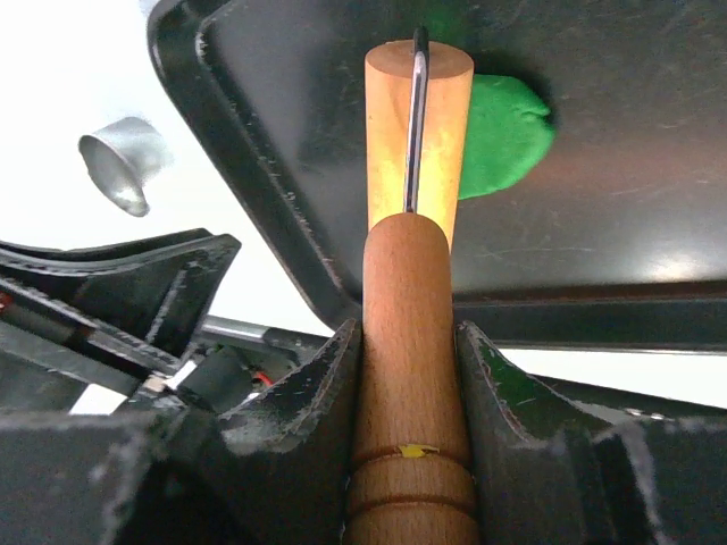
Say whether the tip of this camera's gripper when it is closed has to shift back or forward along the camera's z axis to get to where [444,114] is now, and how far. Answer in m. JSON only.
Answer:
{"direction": "forward", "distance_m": 0.026}

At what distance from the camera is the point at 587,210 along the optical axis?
8.91 inches

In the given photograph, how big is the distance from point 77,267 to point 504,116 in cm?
20.8

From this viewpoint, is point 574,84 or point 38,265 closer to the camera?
point 574,84

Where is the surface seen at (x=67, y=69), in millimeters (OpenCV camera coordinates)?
(-221, -153, 389)

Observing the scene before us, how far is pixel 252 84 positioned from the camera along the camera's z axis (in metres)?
0.296

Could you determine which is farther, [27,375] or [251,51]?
[251,51]

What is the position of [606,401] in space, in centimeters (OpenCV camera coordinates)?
(15.5, 8.3, 29.8)

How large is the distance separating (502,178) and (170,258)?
0.180 metres

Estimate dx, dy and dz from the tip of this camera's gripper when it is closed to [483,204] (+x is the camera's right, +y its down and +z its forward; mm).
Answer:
(50, -54, 110)

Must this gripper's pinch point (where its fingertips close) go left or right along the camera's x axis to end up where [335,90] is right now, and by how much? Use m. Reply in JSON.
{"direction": "left", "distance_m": 0.029}

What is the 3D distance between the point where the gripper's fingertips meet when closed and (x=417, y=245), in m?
0.026

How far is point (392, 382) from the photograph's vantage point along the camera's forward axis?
4.59 inches

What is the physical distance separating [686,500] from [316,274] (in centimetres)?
34.0

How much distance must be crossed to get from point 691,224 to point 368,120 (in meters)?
0.148

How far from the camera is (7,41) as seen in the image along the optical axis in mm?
409

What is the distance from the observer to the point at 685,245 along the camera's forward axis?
209 mm

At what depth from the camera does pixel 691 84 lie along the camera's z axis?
17.1 cm

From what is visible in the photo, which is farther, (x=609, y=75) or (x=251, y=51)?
(x=251, y=51)

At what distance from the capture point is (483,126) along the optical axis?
222mm

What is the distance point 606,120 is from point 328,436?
0.584 ft

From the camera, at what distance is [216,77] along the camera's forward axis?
31.1 centimetres

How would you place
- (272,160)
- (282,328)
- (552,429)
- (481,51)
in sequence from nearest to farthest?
(552,429) < (481,51) < (272,160) < (282,328)

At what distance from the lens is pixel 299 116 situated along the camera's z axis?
0.291 meters

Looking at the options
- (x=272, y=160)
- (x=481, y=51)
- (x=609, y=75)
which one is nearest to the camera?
(x=609, y=75)

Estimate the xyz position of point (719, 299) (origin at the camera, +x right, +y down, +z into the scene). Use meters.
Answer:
(0.170, 0.013, 0.216)

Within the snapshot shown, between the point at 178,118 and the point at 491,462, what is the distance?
0.336 meters
